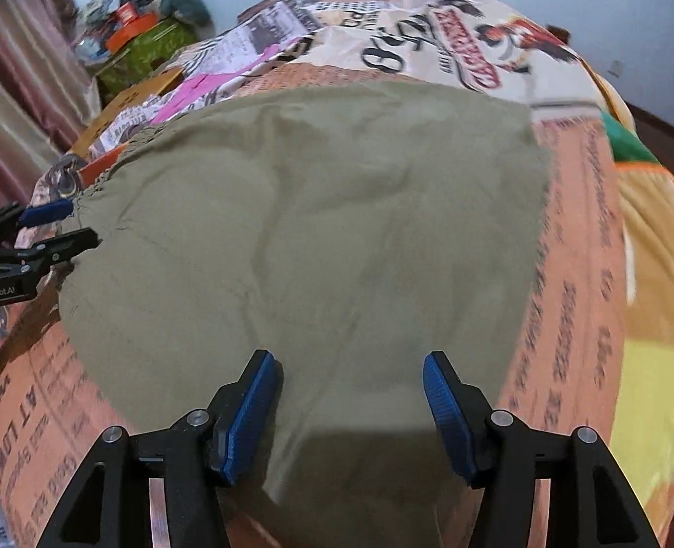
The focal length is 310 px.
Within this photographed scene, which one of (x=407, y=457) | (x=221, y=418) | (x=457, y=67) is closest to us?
(x=221, y=418)

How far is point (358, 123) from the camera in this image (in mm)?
195

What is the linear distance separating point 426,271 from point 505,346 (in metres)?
0.052

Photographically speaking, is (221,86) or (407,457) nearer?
(407,457)

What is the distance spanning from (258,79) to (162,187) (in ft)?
0.710

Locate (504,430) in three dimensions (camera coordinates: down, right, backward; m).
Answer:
(0.041, 0.043, -0.064)

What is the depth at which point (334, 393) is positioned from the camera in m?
0.112

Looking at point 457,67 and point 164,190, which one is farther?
point 457,67

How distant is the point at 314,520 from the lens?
84 millimetres

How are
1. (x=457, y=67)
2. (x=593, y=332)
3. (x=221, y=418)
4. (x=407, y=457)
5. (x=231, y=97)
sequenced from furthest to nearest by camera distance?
(x=231, y=97), (x=457, y=67), (x=593, y=332), (x=407, y=457), (x=221, y=418)

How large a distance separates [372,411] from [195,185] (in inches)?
6.64

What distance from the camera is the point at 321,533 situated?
81 mm

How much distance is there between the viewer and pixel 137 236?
163mm

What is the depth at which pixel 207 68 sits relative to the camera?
48.4 centimetres

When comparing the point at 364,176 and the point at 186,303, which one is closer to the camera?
the point at 186,303

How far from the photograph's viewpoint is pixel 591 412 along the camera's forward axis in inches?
4.22

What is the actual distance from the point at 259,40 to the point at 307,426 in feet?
2.283

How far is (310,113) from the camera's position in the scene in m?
0.207

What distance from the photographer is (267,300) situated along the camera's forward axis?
13.7cm

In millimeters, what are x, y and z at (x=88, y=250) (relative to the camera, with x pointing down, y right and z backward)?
(-18, -171, -160)

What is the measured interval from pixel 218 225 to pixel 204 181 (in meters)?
0.044

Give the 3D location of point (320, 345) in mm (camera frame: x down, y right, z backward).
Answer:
(29, -7, -124)

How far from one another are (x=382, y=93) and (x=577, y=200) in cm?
18.0
